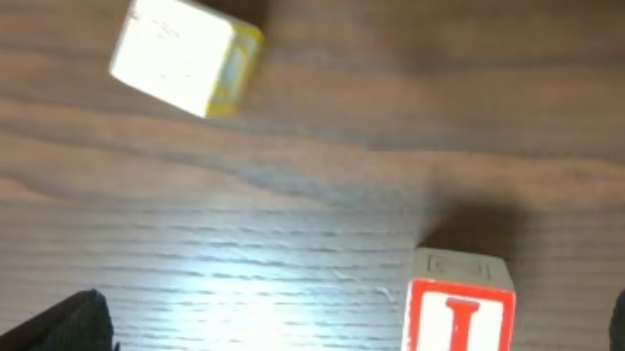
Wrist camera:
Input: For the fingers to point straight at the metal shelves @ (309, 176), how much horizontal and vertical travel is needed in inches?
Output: not in this picture
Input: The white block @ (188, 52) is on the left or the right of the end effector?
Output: left
